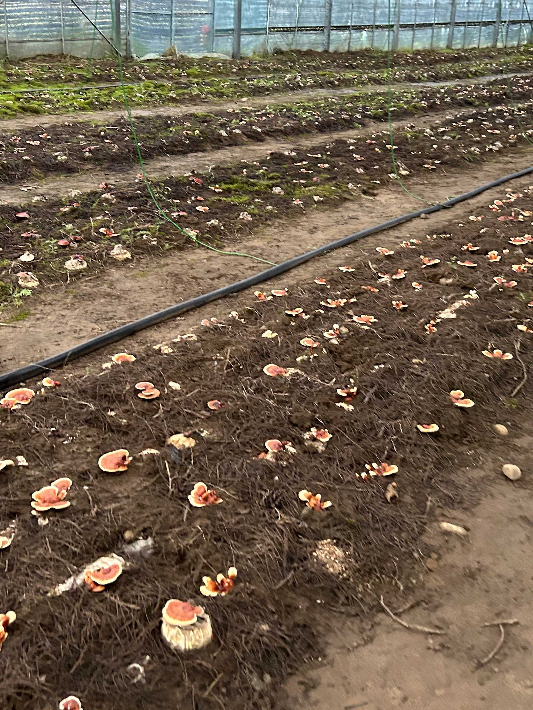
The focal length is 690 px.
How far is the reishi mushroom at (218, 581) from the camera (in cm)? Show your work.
Endpoints: (199, 588), (237, 574)
Real size ≈ 15.2 cm
Size in the image = √((237 − 199)² + (588 − 574)²) = 40 px
Depth = focal length × real size / size in the image = 690 × 15.2 / 40 = 262.2 cm
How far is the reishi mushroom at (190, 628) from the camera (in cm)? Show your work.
Endpoints: (186, 601), (186, 651)
Real size ≈ 17.2 cm
Size in the image = 651 − 601 = 50 px
Depth = focal length × real size / size in the image = 690 × 17.2 / 50 = 237.4 cm
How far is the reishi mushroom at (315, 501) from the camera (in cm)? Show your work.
Endpoints: (298, 492), (329, 507)
Real size ≈ 15.0 cm
Size in the image = √((329 − 298)² + (507 − 492)²) = 34 px
Depth = focal length × real size / size in the image = 690 × 15.0 / 34 = 304.4 cm
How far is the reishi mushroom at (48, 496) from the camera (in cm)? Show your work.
Endpoints: (30, 503), (70, 503)
Real size ≈ 17.1 cm
Size in the image = 70 − 30 = 40 px
Depth = focal length × real size / size in the image = 690 × 17.1 / 40 = 295.0 cm
